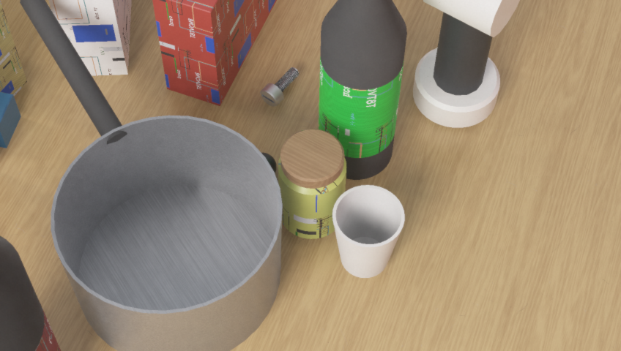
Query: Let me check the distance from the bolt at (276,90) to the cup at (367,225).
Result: Close to 18.4 cm.
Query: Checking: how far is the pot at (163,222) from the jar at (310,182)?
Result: Roughly 17.5 cm in a straight line.
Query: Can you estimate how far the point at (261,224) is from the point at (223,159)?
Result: About 7.9 cm apart.
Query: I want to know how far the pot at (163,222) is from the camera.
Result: Depth: 110.4 cm.
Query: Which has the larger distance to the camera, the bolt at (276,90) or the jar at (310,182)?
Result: Probably the bolt.
